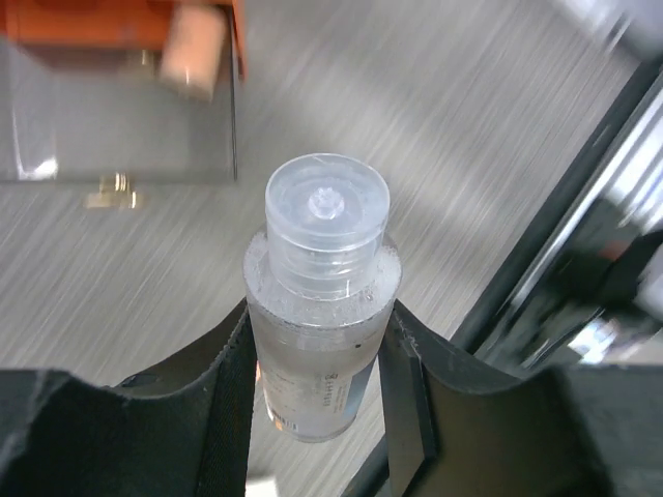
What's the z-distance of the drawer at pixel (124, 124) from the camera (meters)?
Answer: 0.367
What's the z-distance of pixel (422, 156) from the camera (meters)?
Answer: 0.413
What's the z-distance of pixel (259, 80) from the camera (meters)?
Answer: 0.385
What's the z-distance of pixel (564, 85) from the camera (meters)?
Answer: 0.436
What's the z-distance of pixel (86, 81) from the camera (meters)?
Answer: 0.360
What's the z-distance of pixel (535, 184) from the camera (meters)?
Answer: 0.434
